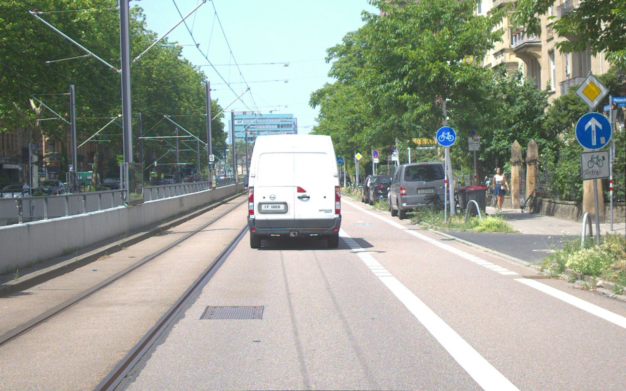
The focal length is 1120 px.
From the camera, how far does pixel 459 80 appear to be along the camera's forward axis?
33.8 metres

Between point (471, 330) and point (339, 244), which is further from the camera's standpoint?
point (339, 244)

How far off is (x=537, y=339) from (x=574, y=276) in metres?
6.72

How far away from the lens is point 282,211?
23601 mm

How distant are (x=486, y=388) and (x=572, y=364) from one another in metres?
1.41

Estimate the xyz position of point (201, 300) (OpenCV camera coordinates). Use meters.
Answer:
(-1.37, 1.36, 14.01)

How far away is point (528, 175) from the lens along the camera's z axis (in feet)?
136

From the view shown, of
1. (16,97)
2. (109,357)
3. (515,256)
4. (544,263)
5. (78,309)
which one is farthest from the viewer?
(16,97)

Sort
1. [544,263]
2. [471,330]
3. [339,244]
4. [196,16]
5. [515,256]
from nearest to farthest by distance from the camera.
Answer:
[471,330]
[544,263]
[515,256]
[339,244]
[196,16]

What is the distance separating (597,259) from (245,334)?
6.99 m

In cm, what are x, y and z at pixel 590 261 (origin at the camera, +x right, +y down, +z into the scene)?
(401, 99, 1602)

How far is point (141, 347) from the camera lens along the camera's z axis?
398 inches

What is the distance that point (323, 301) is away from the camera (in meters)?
13.9

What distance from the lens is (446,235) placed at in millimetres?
29630

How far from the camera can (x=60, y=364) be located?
30.0 ft

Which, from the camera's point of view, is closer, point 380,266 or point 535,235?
point 380,266

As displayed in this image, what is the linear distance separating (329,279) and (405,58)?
62.1 ft

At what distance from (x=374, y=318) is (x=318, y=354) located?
2.48 metres

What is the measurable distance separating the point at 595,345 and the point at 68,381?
4862 mm

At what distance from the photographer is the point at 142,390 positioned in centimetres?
805

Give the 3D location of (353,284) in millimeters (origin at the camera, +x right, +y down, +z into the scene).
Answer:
(623, 1337, 16180)

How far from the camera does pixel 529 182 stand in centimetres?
4156

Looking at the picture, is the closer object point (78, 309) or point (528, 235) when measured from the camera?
point (78, 309)
